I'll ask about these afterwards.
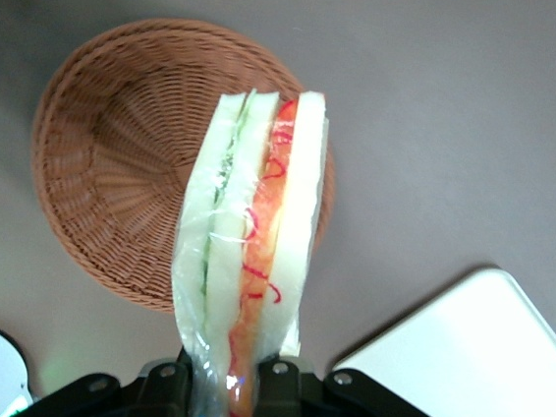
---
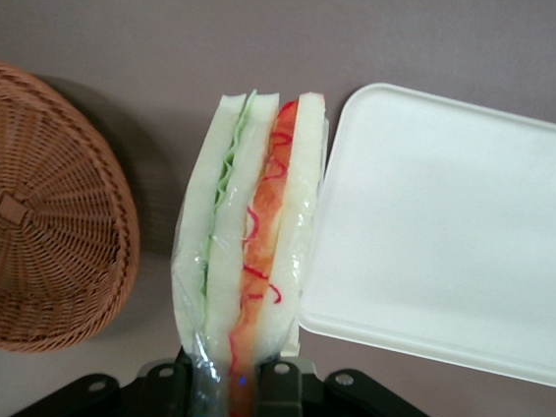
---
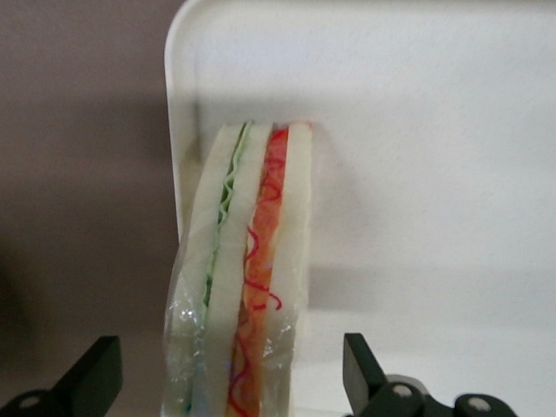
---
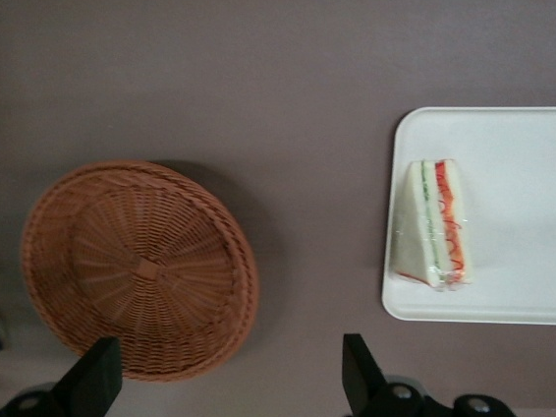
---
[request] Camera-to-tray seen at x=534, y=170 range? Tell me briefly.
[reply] It's 0.430 metres away.
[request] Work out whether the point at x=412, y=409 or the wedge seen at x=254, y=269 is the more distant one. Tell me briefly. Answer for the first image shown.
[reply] The farther one is the wedge seen at x=254, y=269.
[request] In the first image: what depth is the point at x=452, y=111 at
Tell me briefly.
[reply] Somewhere near 0.390 metres.
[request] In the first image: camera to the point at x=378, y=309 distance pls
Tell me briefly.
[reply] Estimated at 0.468 metres.
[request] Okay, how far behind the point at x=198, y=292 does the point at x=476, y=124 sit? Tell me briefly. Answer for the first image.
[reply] Looks like 0.262 metres.
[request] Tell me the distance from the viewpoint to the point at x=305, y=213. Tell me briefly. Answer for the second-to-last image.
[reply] 0.159 metres from the camera.
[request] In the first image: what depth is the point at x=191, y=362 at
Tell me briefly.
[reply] The camera is 0.124 metres from the point at x=191, y=362.
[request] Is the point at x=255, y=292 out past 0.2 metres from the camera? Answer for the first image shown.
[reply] no
